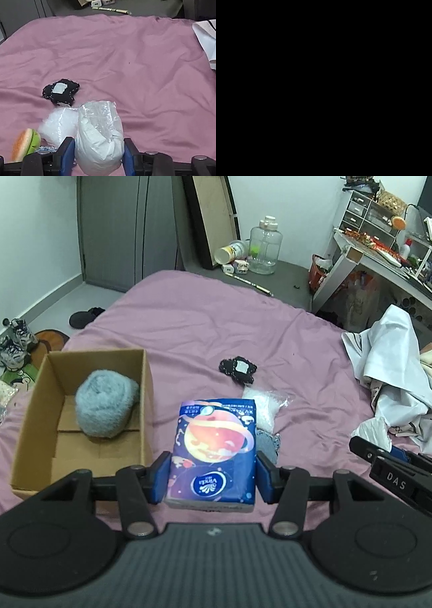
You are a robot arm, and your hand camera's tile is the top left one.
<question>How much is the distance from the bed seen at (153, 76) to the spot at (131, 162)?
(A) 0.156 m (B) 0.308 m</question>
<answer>(B)</answer>
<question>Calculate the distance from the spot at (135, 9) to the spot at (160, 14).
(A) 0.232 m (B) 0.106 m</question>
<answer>(B)</answer>
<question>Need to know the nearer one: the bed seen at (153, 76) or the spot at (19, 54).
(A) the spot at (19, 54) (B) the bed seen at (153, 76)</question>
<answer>(B)</answer>
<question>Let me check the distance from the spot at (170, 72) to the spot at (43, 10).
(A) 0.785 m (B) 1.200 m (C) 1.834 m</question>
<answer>(B)</answer>
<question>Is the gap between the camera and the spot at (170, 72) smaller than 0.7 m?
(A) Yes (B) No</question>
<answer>(A)</answer>
